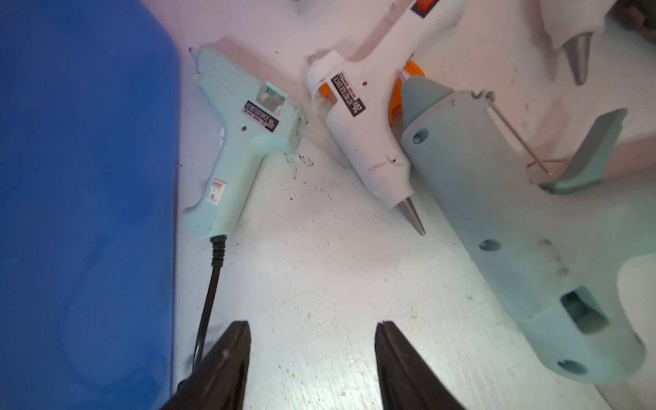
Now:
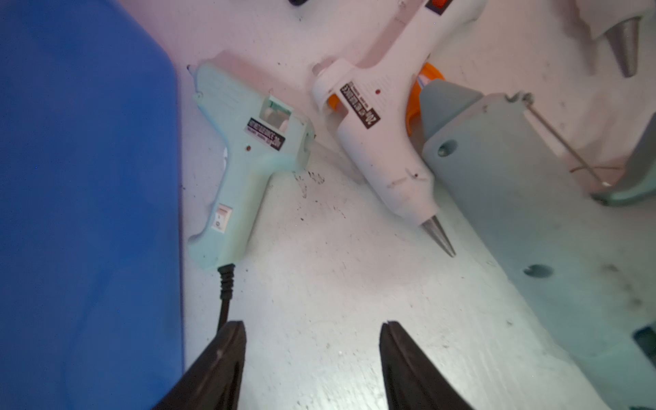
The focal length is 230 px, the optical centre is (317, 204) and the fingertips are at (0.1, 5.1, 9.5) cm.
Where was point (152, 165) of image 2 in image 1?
[152, 140]
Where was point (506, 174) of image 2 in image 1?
[468, 161]
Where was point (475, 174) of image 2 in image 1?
[443, 160]
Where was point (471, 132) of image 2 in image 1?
[441, 122]
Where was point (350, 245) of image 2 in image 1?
[333, 224]
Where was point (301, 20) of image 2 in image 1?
[299, 13]
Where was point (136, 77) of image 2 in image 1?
[141, 55]
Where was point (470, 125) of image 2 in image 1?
[440, 116]
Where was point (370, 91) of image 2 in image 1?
[358, 83]
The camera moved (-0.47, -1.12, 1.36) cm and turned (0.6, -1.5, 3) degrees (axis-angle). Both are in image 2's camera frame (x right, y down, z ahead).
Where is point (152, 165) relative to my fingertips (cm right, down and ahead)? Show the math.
Match in image 1: (152, 140)
Lens distortion: small, but non-square pixels can throw off triangulation
Depth ≈ 16.3 cm
Right of the camera ≈ -11.6 cm
Down from the camera ≈ -2.6 cm
From the fingertips = (right, down, depth) - fingertips = (-11.6, -2.6, 16.3) - (0.1, 5.1, 9.5) = (-11.7, -7.7, 6.8) cm
Is that point where the fingertips would close? no
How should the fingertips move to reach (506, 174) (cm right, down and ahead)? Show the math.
Match in image 1: (468, 161)
Lens distortion: small
Corrected for the turn = (468, 161) rotated by (-0.6, 1.5, -3) degrees = (474, 155)
Disparity in x = 474 - 506 = -32 px
Pixels from centre = 474 - 317 = 157 px
Depth = (focal length · move right - pixels from centre · move ahead) / disparity = (230 · (-0.47) - 157 · 1.36) / (-32) = (-108.1 - 213.52) / (-32) = -321.62 / (-32) = 10.1 cm
Right of the camera ≈ 8.4 cm
Down from the camera ≈ -1.2 cm
From the fingertips = (right, down, depth) - fingertips = (8.4, -1.2, 10.1) - (0.1, 5.1, 9.5) = (8.3, -6.3, 0.6) cm
Is that point where the fingertips would close? no
